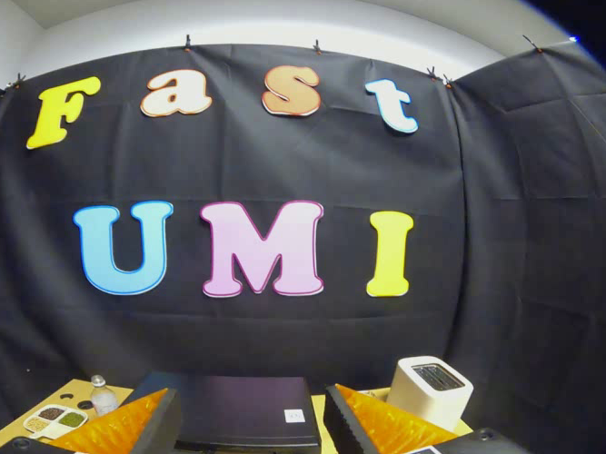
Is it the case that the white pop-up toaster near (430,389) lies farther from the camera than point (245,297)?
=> No.
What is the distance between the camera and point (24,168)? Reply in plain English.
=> The z-distance from the camera to point (24,168) is 27.9 in.
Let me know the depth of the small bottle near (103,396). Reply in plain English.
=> In camera coordinates, the small bottle near (103,396) has a depth of 16.1 in.
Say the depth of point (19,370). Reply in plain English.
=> Point (19,370) has a depth from the camera of 21.1 in.
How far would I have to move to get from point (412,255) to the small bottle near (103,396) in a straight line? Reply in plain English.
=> The 3D distance between point (412,255) and the small bottle near (103,396) comes to 40.7 in.
